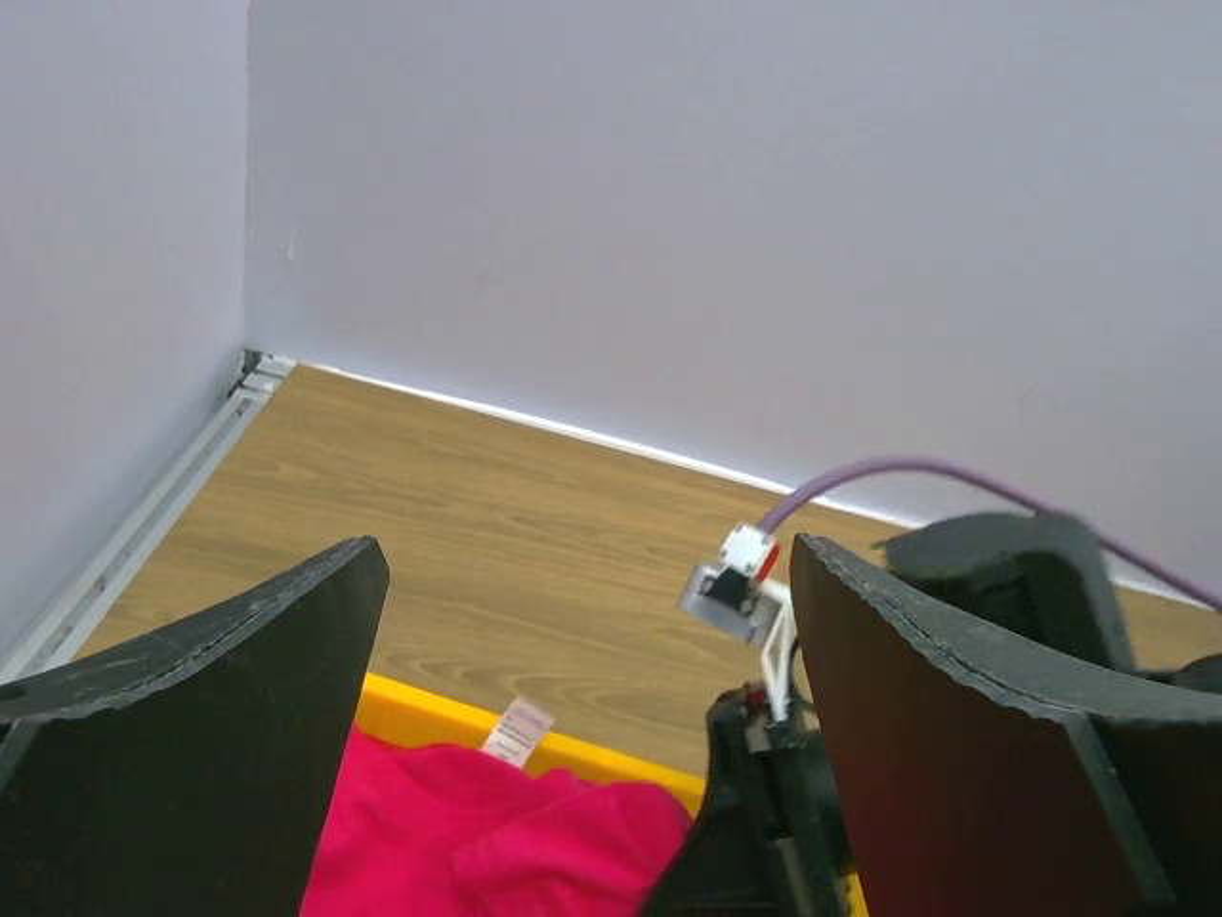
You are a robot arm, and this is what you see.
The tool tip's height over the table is 316 mm.
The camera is 414 mm above the table.
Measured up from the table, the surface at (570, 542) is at 0 mm.
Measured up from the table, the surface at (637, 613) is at 0 mm.
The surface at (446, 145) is 231 mm above the table.
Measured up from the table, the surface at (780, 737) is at 196 mm.
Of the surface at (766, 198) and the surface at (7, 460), the surface at (766, 198) is higher.
